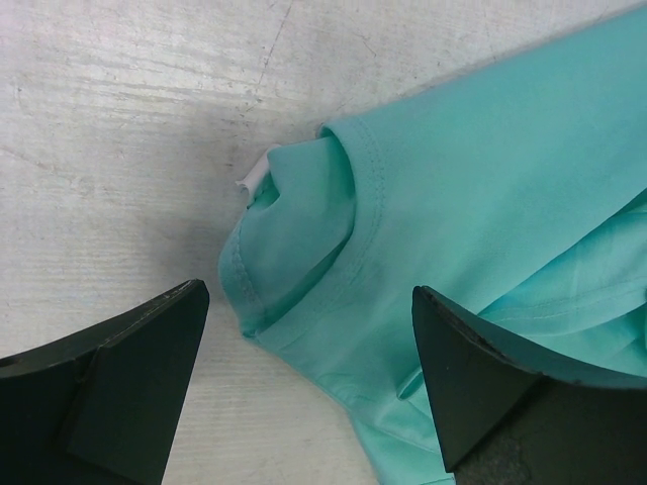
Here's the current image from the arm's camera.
Operator: Estimate how far from the lens the surface at column 44, row 158 is. [centimeters]
Robot: 15.2
Operator: how far away is the surface at column 346, row 34 from the camera in this shot
[centimeters]
Robot: 16.9
Operator: Let me check the distance from the surface at column 563, row 221 to the surface at column 304, row 283. [centimeters]
Robot: 13.6
Operator: In terms of distance to the camera, which is greater: the surface at column 563, row 221 or the surface at column 304, row 283?
Robot: surface at column 563, row 221
Operator: What's the z-distance of the surface at column 285, row 137 from the camera? [centimeters]
Robot: 17.4
Operator: So how far away from us is the surface at column 504, row 52 in this picture? [centimeters]
Robot: 18.9
Operator: What depth would a depth sensor at the camera report for the surface at column 215, row 190? [centimeters]
Robot: 17.2
Operator: What is the direct line distance between the surface at column 504, row 52 and the surface at column 215, row 190? [centimeters]
Robot: 15.2
